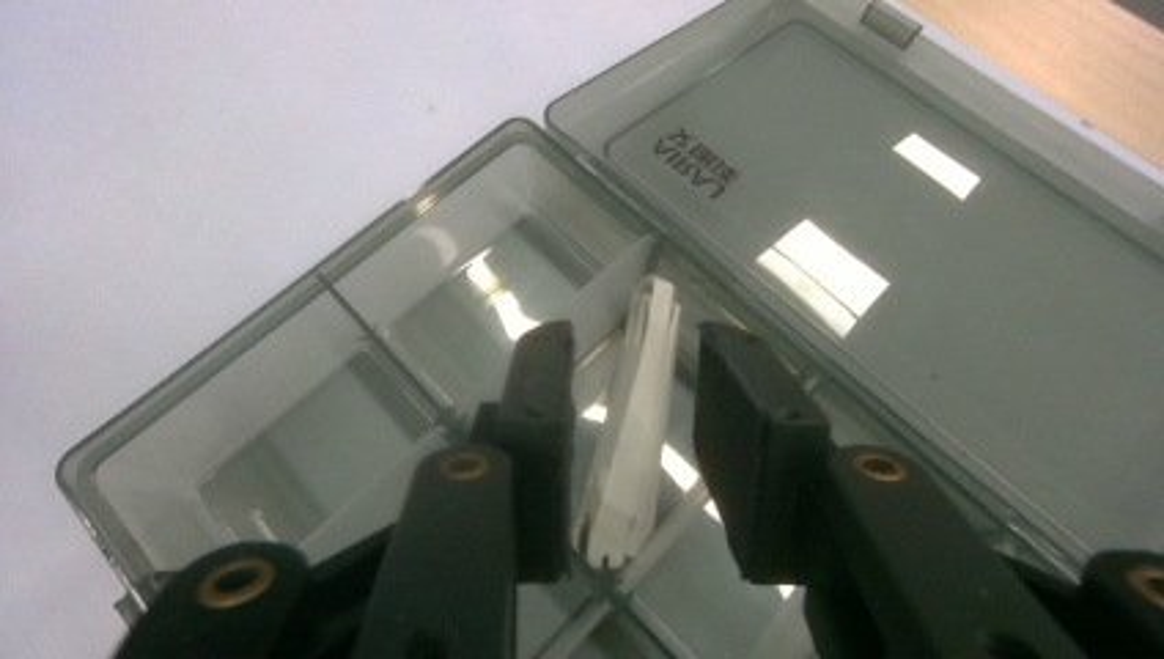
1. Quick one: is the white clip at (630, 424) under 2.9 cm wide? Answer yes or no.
yes
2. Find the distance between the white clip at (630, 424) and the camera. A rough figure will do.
14 cm
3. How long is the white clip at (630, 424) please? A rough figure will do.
7 cm
